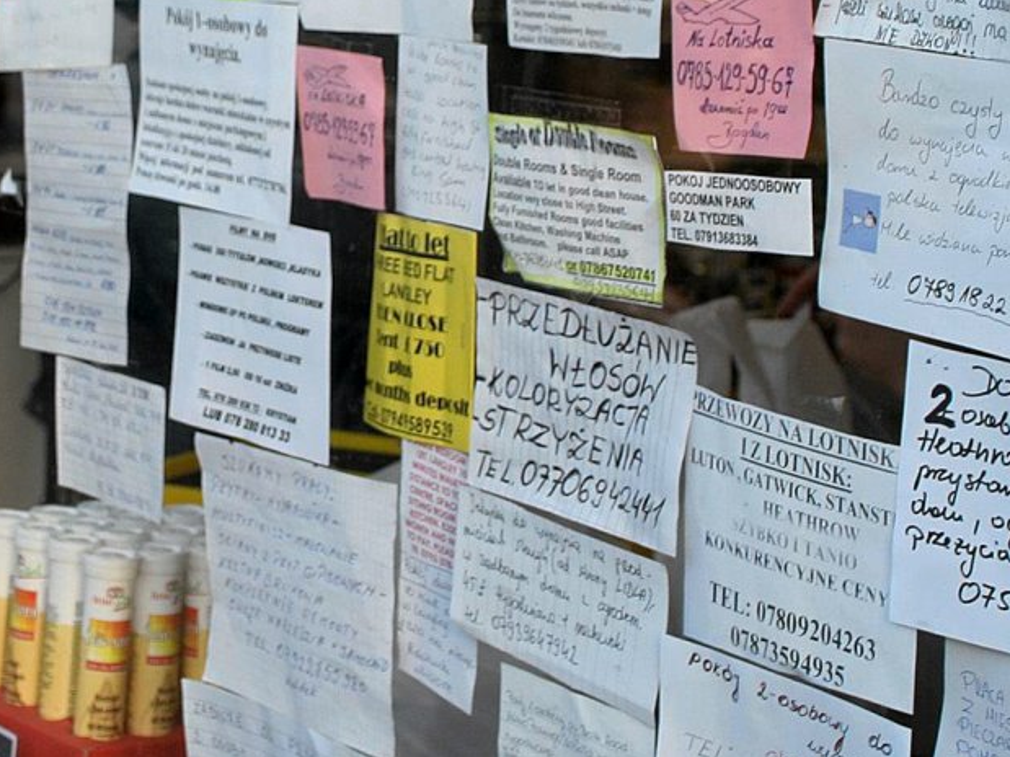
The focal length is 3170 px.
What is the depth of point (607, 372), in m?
1.730
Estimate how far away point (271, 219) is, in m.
1.954
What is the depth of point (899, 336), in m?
1.570
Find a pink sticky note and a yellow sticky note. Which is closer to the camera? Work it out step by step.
Pink sticky note: pixel (744, 64), depth ≈ 163.7 cm
Yellow sticky note: pixel (423, 330), depth ≈ 184.7 cm
Compare the depths: 163.7 < 184.7
Answer: pink sticky note
